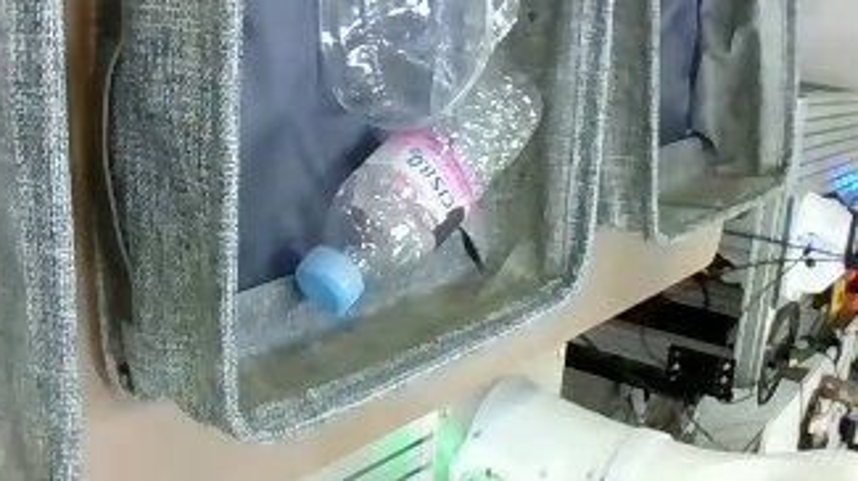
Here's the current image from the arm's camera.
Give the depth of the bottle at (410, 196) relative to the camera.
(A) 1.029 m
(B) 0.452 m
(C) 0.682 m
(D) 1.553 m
B
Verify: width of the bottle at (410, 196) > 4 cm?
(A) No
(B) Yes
B
